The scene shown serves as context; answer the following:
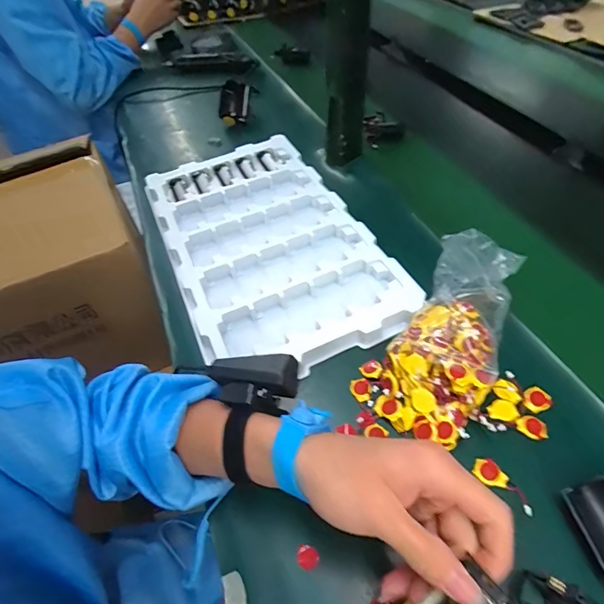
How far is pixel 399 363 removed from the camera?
378 millimetres

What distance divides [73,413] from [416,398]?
29.2 centimetres

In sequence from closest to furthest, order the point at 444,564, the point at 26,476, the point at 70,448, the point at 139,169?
the point at 444,564
the point at 26,476
the point at 70,448
the point at 139,169

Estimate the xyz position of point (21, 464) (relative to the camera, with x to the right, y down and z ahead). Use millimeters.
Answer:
(-192, 111, 272)

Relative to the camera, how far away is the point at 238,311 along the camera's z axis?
0.454 m

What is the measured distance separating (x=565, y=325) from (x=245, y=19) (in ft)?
3.679

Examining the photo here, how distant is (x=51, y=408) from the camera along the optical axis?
0.314m

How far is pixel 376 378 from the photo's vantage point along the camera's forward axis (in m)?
0.394

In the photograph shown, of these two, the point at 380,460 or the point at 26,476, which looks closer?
the point at 380,460

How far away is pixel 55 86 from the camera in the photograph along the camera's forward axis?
947mm

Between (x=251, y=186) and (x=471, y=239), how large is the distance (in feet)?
1.111

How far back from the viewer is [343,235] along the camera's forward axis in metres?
0.522

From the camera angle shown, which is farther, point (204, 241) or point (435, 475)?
point (204, 241)

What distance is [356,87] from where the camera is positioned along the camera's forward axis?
526 millimetres

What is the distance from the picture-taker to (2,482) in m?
0.258

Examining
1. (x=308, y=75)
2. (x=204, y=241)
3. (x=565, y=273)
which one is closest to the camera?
(x=204, y=241)

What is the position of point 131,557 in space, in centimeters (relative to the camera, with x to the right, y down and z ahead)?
(-19.7, 29.7, 46.2)

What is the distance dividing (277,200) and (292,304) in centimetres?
17.7

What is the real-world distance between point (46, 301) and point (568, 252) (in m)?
0.785

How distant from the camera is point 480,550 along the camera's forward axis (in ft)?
0.739

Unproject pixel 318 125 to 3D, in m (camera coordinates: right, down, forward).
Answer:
(0.030, -0.331, 0.747)

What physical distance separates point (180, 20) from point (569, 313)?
3.752ft

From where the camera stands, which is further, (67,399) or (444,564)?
(67,399)
